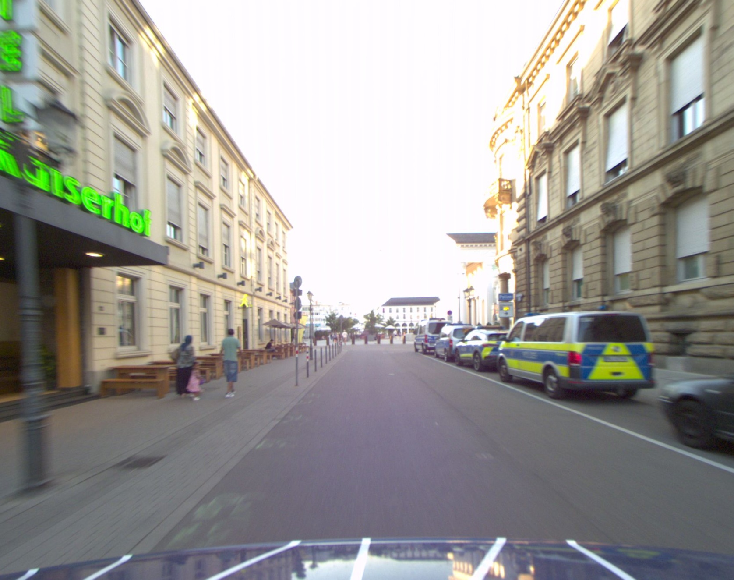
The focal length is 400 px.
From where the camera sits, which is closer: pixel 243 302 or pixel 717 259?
pixel 717 259

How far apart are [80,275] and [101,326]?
52.7 inches

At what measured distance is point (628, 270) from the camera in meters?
16.8

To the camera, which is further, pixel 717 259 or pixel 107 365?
pixel 717 259

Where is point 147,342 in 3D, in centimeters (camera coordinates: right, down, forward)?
(-688, 168, 1232)

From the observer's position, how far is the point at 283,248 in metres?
34.4

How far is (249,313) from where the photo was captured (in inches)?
940

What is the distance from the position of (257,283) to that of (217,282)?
6.82 meters

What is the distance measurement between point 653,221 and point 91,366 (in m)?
18.5

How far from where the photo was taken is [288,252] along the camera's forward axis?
119ft

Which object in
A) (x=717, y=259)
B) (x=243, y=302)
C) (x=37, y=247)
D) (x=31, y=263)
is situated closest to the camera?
(x=37, y=247)

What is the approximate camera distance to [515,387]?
11.5 metres

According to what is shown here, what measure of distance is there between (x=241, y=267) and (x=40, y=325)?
13201 mm

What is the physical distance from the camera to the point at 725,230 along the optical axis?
11.9 m

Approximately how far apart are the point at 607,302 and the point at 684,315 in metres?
4.66

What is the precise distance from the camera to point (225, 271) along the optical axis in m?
20.0

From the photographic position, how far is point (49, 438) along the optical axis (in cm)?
656

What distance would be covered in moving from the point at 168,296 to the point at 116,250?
20.7 ft

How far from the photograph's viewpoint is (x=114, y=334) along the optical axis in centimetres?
1076

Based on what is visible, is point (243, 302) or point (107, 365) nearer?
point (107, 365)

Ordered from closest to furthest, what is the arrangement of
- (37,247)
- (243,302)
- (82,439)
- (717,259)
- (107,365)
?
(82,439) < (37,247) < (107,365) < (717,259) < (243,302)

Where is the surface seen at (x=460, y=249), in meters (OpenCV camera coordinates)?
(18.39, -7.59, 80.59)

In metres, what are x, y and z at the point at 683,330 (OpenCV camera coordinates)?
(10.31, 1.39, 12.94)
